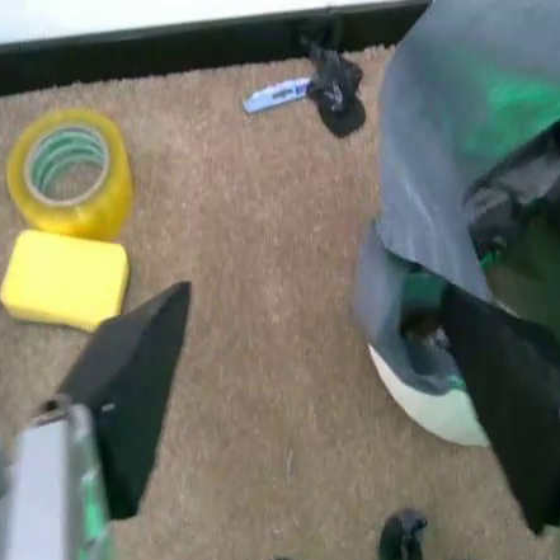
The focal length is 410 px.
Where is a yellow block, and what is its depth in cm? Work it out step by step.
Location: (61, 280)
Edges: (7, 271), (123, 291)
Size in the image = √((123 − 7)² + (291 − 271)²) = 118 px
Actual size ≈ 11.4 cm
Depth = focal length × actual size ÷ size in the image = 410 × 11.4 ÷ 118 = 39.6 cm
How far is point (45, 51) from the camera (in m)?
0.490
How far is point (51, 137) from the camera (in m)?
0.453
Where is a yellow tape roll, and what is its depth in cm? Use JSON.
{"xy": [64, 139], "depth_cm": 45.9}
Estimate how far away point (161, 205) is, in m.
0.482
